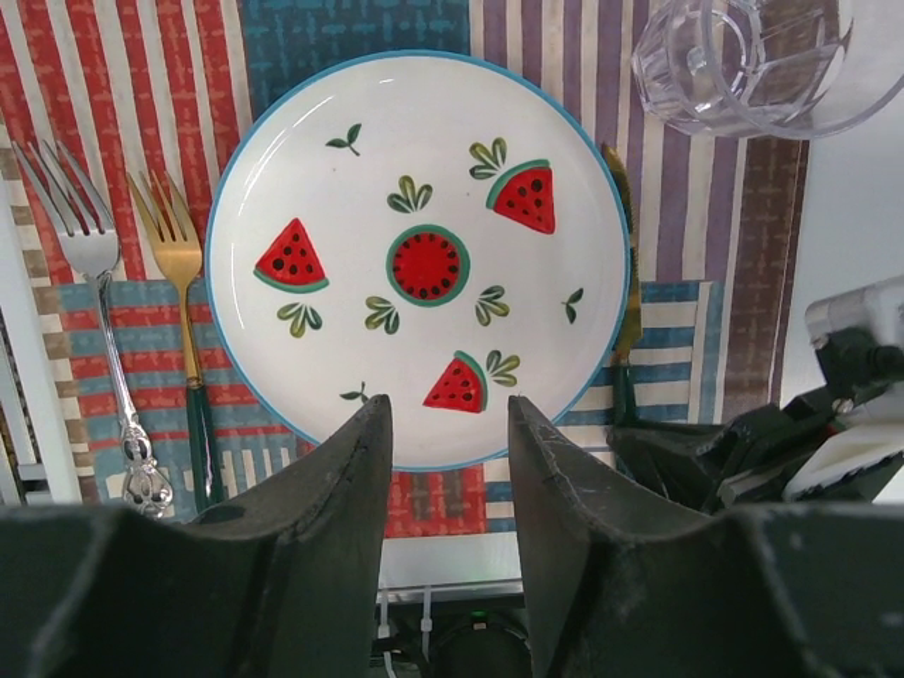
The left-right offset of the gold fork at (174, 236) with respect to the end effector is 13.8 centimetres left.
To be in line with the silver fork at (89, 240), the fingertips should slide 17.8 centimetres left.
The fingertips would draw level with the silver fork at (89, 240) after a forward move of 12.9 centimetres.
The remaining forward travel before the fingers are even with the gold fork at (174, 236) is 13.4 centimetres.
